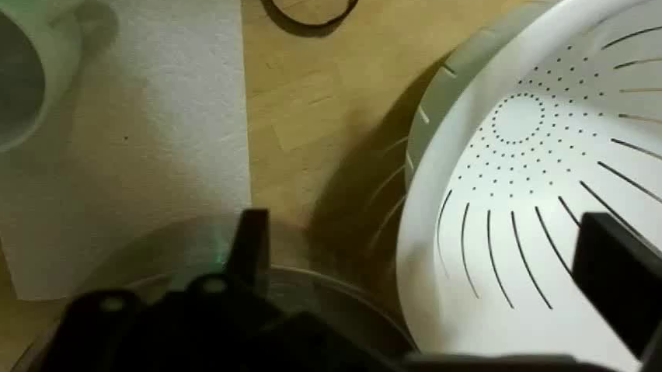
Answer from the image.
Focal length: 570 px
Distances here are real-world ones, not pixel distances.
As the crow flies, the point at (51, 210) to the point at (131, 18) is 14.6 cm.
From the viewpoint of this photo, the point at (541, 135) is 41.4 cm away.
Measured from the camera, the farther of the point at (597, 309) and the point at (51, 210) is the point at (51, 210).
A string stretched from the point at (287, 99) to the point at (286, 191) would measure 6.9 cm.
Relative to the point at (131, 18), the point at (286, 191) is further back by 6.7 cm.
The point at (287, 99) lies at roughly 38.2 cm from the camera.
